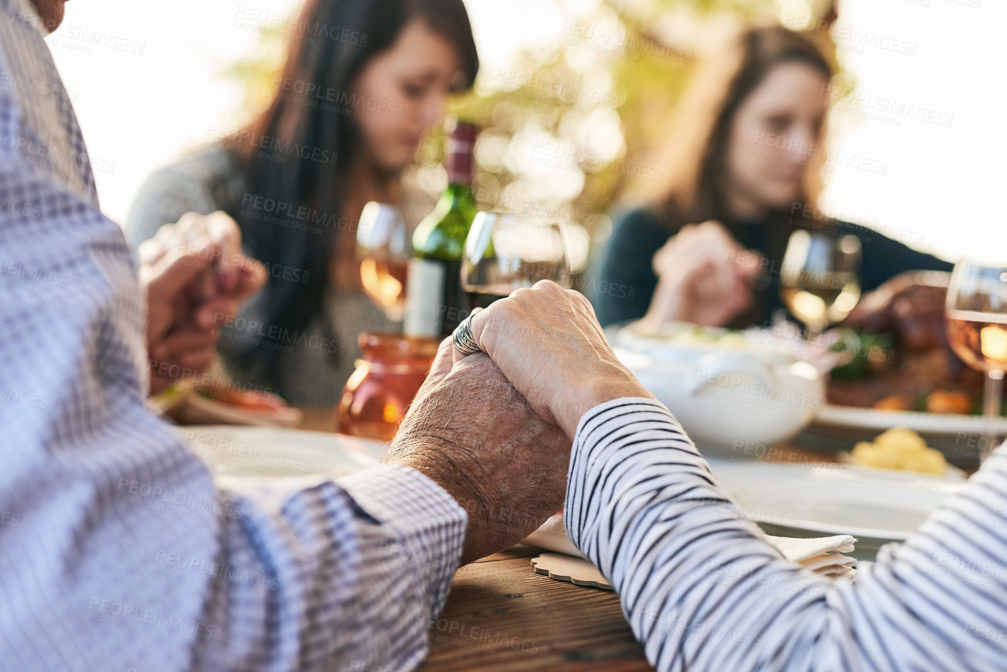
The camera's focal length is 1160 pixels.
width across the wine glass near (384, 257) ... 0.06 m
the brown paper napkin end-to-end length ... 0.22 m
